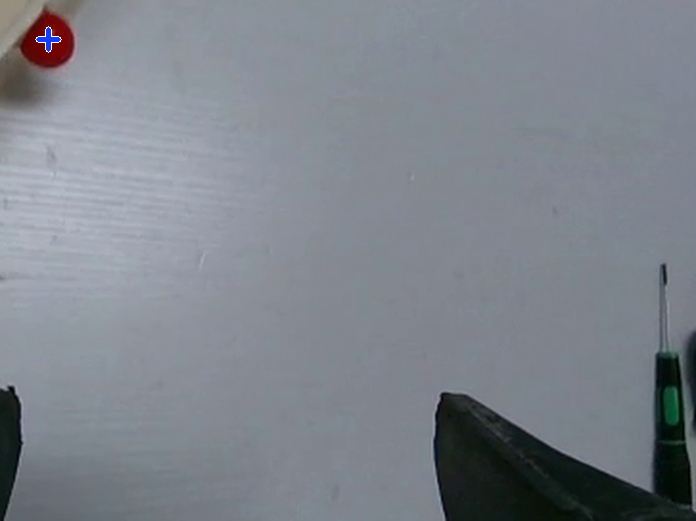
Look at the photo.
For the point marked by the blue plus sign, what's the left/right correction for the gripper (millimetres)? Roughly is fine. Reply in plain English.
My estimate is 64 millimeters left.
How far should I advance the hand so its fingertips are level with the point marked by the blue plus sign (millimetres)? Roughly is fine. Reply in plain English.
It's 155 millimeters.
